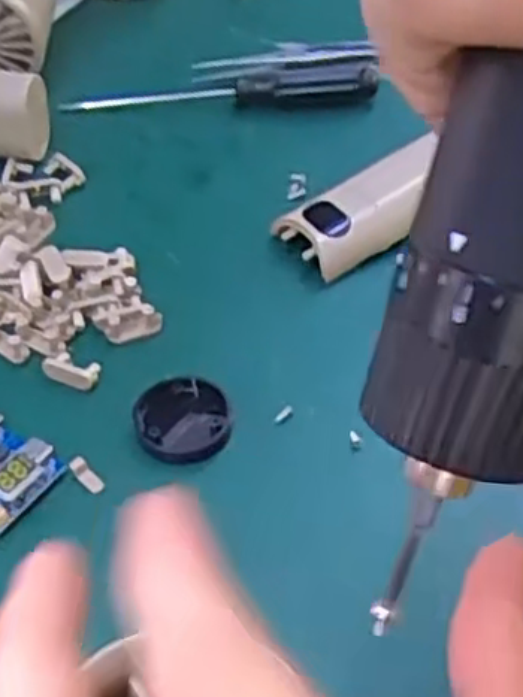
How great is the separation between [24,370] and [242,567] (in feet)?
0.336

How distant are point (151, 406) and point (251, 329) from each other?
48mm

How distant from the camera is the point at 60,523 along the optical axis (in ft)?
0.922

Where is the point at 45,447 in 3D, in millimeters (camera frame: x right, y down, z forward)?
(-66, 31, 295)

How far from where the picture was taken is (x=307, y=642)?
0.270 m

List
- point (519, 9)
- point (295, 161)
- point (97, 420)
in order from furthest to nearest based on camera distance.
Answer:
point (295, 161) > point (97, 420) > point (519, 9)

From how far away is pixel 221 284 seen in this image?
34.7 centimetres

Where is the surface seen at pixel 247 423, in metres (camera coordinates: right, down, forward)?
(-0.004, 0.024, 0.303)

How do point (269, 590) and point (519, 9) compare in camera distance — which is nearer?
point (519, 9)

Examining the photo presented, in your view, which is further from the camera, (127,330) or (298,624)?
(127,330)

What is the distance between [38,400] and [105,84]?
19.8cm

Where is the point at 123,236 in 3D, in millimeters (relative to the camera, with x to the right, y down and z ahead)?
(-51, -41, 360)

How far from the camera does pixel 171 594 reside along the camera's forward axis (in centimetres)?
13.9

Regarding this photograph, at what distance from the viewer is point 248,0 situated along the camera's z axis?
1.567 ft

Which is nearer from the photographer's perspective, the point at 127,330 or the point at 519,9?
the point at 519,9

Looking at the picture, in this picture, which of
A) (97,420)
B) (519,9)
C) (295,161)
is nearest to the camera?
(519,9)

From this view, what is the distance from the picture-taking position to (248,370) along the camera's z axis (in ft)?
1.040

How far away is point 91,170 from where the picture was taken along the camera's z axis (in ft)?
1.273

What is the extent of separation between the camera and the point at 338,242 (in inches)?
13.43

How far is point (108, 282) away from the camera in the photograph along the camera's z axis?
33.9 centimetres
